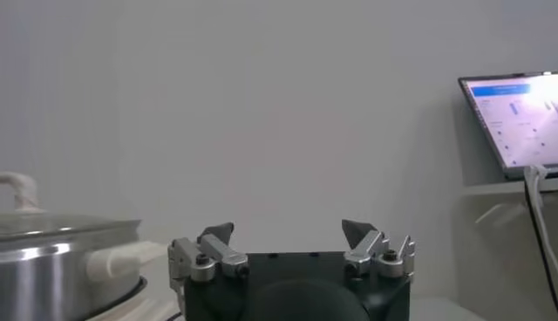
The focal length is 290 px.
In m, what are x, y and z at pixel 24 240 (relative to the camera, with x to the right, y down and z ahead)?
(-0.179, 0.052, 0.199)

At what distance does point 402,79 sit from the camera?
2.129 ft

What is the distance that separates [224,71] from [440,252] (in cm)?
61.1

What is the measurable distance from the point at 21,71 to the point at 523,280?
46.28 inches

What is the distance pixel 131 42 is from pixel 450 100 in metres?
0.74

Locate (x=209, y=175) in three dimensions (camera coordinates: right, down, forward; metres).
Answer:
(-0.157, 0.022, 0.631)

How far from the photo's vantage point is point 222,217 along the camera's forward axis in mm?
619

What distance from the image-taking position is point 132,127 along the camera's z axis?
0.64m

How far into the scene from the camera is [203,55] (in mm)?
653

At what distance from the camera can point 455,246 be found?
23.56 inches

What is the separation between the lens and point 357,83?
0.65 m

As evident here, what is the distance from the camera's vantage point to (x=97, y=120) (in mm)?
640

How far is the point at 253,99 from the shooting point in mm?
644

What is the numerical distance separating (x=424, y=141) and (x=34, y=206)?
2.189ft

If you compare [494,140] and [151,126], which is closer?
[494,140]

